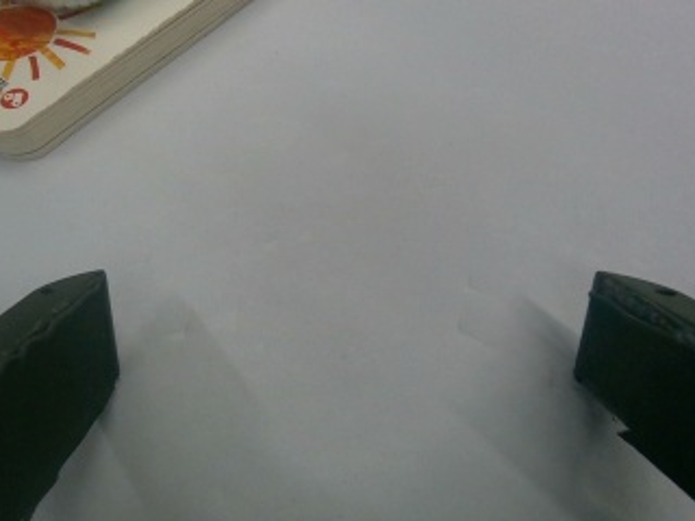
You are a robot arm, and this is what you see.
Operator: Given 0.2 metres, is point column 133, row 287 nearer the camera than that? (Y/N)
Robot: Y.
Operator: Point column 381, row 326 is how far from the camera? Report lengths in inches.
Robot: It's about 4.0 inches away.
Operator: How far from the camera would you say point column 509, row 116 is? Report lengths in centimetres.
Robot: Around 13.2 centimetres.
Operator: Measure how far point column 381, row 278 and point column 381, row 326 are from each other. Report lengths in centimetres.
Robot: About 1.1 centimetres apart.
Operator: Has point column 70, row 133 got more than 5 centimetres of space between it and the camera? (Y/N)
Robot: Y.
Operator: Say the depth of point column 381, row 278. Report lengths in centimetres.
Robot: About 10.6 centimetres from the camera.
